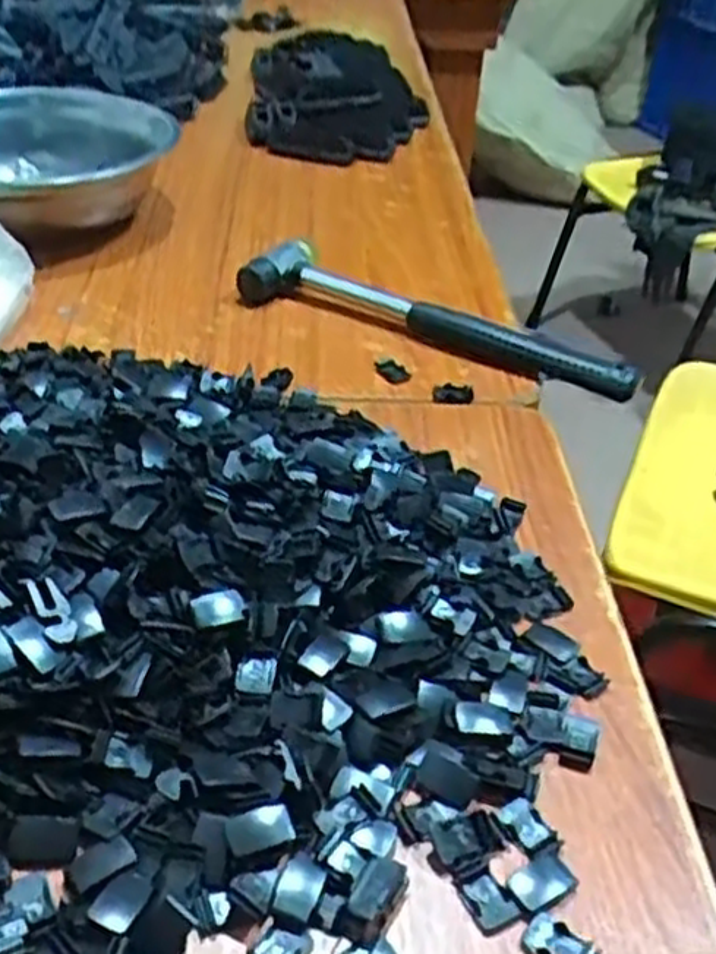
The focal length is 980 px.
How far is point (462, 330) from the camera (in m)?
0.542
